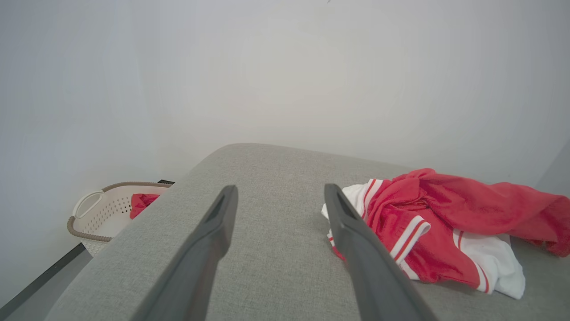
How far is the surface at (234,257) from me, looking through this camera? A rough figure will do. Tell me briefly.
Depth: 26 cm.
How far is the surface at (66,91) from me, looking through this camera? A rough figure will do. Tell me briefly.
Depth: 53 cm.
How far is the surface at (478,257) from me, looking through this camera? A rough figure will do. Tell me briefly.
Depth: 26 cm.
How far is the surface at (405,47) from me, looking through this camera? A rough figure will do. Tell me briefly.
Depth: 56 cm.
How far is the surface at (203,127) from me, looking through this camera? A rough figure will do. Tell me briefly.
Depth: 80 cm.
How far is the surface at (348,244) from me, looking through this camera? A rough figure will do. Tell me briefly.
Depth: 7 cm.
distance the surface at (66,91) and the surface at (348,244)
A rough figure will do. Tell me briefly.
approx 76 cm
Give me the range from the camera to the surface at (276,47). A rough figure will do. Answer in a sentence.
The camera is 62 cm from the surface at (276,47).
